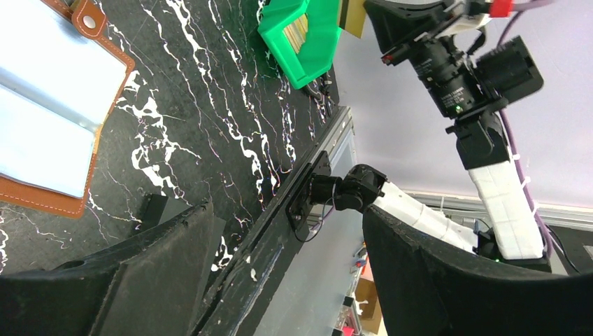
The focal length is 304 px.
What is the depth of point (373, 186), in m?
0.564
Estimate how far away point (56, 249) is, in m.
0.245
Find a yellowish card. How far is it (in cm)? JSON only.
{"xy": [352, 14], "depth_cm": 43.8}
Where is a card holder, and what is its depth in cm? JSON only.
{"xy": [49, 105], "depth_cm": 22.3}
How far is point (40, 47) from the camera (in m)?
0.215
